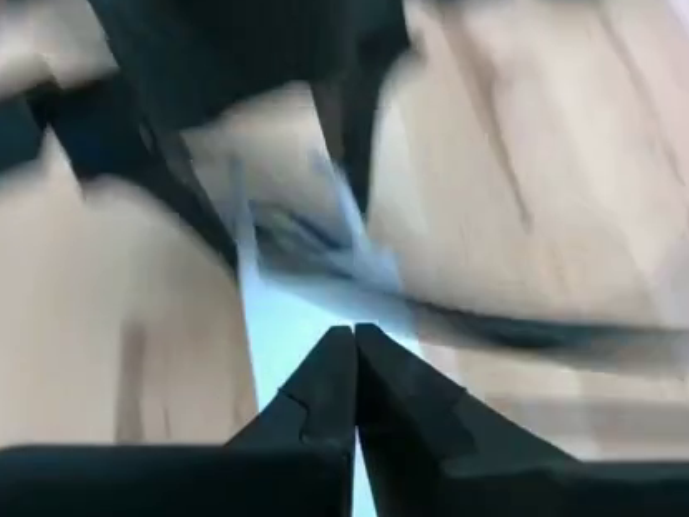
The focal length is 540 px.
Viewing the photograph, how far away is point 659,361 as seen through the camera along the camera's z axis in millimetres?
225

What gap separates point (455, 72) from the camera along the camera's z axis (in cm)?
30.4

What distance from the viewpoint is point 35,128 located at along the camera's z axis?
15.4cm

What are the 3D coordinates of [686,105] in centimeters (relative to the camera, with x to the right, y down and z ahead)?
(18.2, -8.2, 29.9)

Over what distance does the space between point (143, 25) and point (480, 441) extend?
0.309 feet

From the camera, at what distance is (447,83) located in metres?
0.299

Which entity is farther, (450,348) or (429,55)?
(429,55)

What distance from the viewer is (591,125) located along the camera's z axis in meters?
0.289

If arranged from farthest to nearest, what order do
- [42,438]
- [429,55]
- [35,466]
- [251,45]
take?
1. [429,55]
2. [42,438]
3. [251,45]
4. [35,466]

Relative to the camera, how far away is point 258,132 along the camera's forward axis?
10.83 inches

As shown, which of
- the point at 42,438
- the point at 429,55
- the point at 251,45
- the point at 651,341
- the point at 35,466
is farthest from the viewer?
the point at 429,55

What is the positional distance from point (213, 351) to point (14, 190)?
0.134 m

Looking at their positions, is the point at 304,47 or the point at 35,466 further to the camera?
the point at 304,47

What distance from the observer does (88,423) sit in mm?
199

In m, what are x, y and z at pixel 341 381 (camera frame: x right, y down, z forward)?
(-0.001, 0.018, 0.078)

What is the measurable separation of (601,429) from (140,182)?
0.620 feet

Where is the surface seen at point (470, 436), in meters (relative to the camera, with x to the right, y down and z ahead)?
(0.015, 0.021, 0.064)

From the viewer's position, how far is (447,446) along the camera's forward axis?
0.204ft

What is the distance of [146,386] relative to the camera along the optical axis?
0.207 meters

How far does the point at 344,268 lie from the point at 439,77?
0.133 m

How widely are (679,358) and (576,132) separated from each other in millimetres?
121

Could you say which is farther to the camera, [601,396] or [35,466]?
[601,396]
